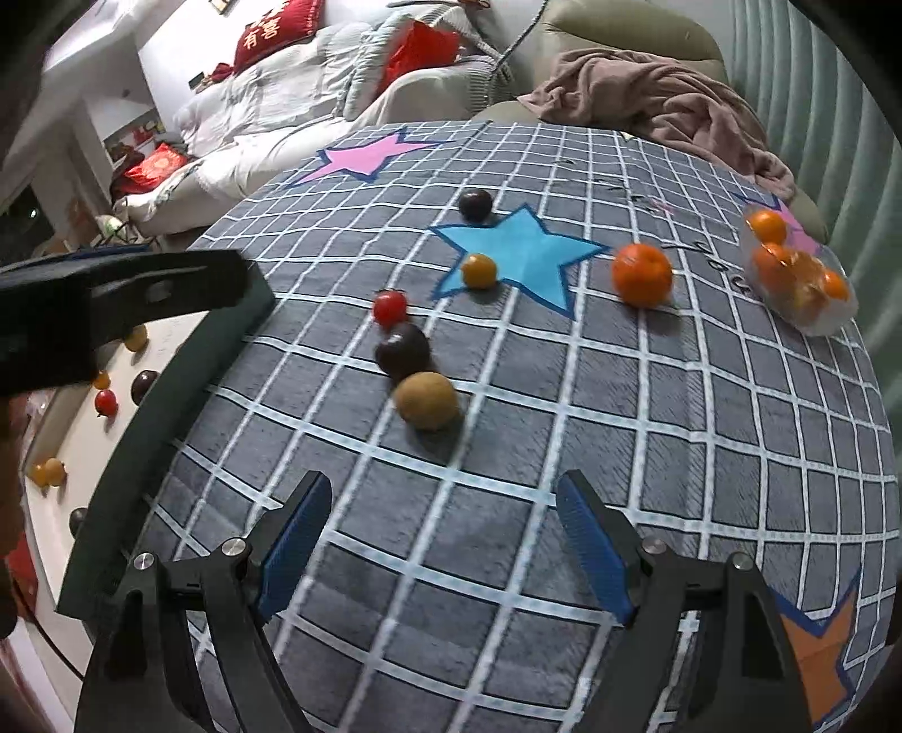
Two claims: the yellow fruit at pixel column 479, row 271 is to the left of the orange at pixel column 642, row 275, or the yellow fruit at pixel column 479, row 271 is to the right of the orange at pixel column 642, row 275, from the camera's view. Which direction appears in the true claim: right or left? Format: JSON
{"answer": "left"}
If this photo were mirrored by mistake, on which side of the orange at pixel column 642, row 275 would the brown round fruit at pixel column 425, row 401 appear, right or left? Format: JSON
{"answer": "right"}
